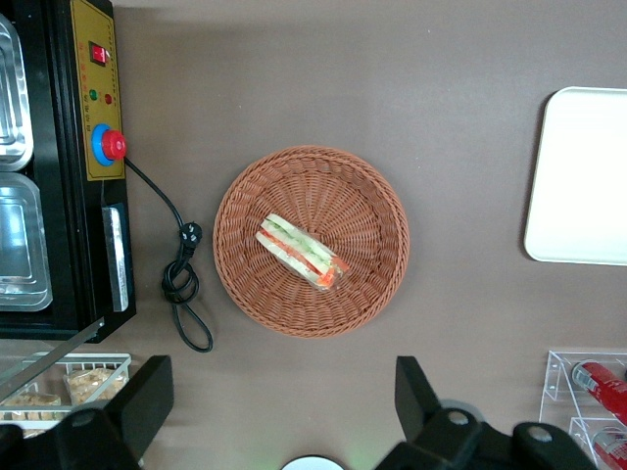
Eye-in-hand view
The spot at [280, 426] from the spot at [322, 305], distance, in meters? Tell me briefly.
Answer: I get 0.257 metres.
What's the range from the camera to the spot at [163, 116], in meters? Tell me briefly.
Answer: It's 0.591 metres away.
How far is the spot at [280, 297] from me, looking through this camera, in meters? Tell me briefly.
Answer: Around 0.626 metres.
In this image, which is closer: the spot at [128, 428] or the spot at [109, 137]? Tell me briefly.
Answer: The spot at [128, 428] is the nearer one.
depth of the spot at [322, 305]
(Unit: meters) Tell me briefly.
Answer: About 0.626 metres.
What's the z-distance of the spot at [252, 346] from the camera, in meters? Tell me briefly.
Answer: I'd estimate 0.664 metres.
